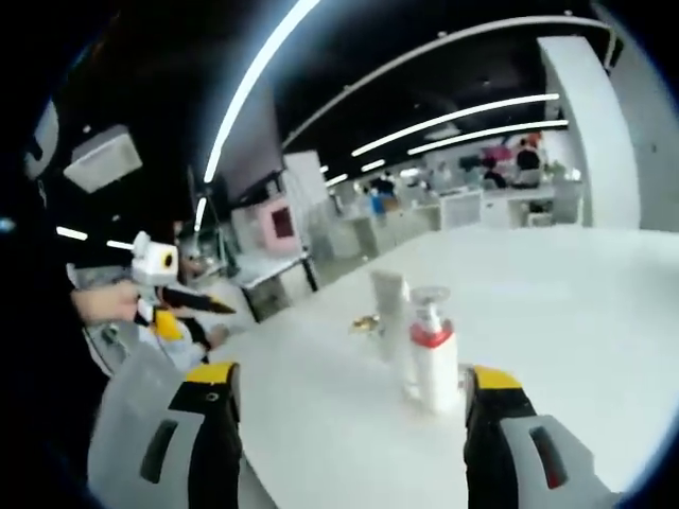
Operator: I'd like the distance from the camera to pixel (x=475, y=127). [m] A rough figure will do.
Robot: 3.5 m.
Operator: Checking: how far is pixel (x=328, y=99) from my camera right now? [m] A rough figure will do.
Robot: 2.9 m.
Operator: Guess how far pixel (x=310, y=163) is from the lens. [m] A rough figure will do.
Robot: 4.7 m.
Operator: Of pixel (x=427, y=87) and pixel (x=464, y=298), which lies nearer to the camera?
Robot: Pixel (x=464, y=298).
Operator: Guess how far pixel (x=194, y=129) is from the lens. [m] A rough figure will do.
Robot: 2.1 m.
Operator: How far back from the lens is pixel (x=440, y=398)? [m] A rough figure will do.
Robot: 0.2 m.
Operator: How far is pixel (x=194, y=129) to pixel (x=475, y=127)? [m] A rough figure will do.
Robot: 5.0 m.
